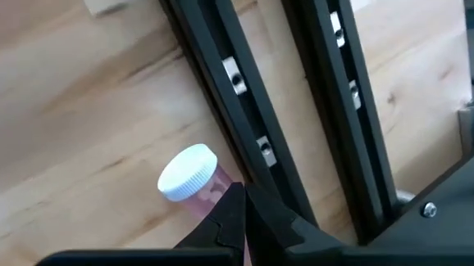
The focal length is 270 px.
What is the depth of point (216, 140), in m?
0.129
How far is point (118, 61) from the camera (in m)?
0.106
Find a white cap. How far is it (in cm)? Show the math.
Pixel: (188, 172)
Edge pixels: (163, 194), (211, 151)
Size in pixels = √((211 - 163)² + (194 - 151)²) = 64 px
True size ≈ 2.8 cm
Distance from the camera = focal length · true size / size in pixels = 270 · 2.8 / 64 = 11.8 cm
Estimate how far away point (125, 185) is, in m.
0.116
